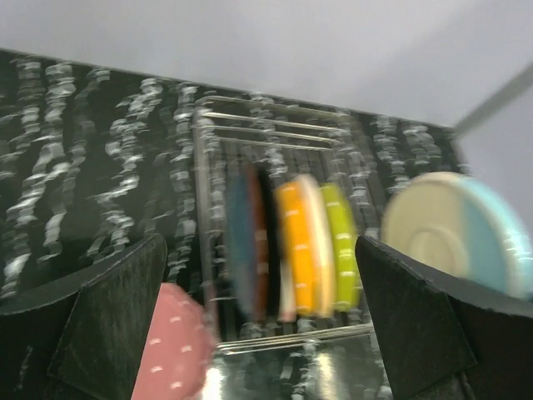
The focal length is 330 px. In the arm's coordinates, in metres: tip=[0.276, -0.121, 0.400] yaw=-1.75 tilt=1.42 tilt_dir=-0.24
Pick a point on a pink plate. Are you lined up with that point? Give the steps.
Pink plate: at (178, 347)
Spot straight below the gripper: (169, 346)
Error right in the picture ≈ 0.013 m
Error up in the picture ≈ -0.002 m
Picture right, in the arm's axes = (cos(yaw), sin(yaw)) = (cos(-1.75), sin(-1.75)) = (-0.178, -0.984)
Picture up, in the arm's axes = (-sin(yaw), cos(yaw)) = (0.984, -0.178)
Move = error right × picture right + error up × picture up = 0.013 × (-0.178, -0.984) + (-0.002) × (0.984, -0.178) = (-0.004, -0.012) m
New position = tip + move = (0.276, -0.121) + (-0.004, -0.012) = (0.272, -0.133) m
Length of the move = √((-0.004)² + (-0.012)²) = 0.013 m
Lined up (within 0.02 m)? 0.013 < 0.02, so yes
